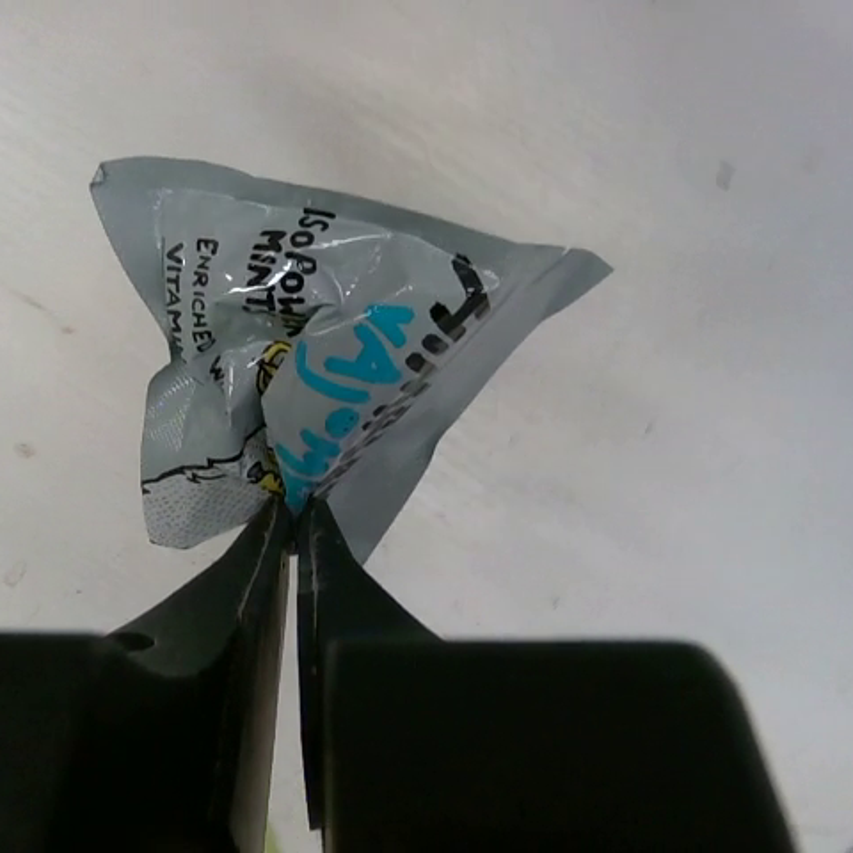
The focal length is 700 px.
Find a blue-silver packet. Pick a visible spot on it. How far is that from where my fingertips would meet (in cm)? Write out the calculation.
Where the fingertips would meet: pixel (296, 514), depth ~ 14.9 cm
Blue-silver packet: pixel (334, 324), depth ~ 11.6 cm
Forward = object depth - fingertip depth = 11.6 - 14.9 = -3.3 cm
Right of the fingertips ~ 0.8 cm
Down from the fingertips ~ -3.5 cm
Distance = sqrt(forward**2 + right**2 + down**2) = sqrt((-3.3)**2 + 0.8**2 + (-3.5)**2) = 4.9 cm
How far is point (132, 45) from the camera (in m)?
0.202
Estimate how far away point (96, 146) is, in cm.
21.2
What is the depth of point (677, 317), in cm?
20.6
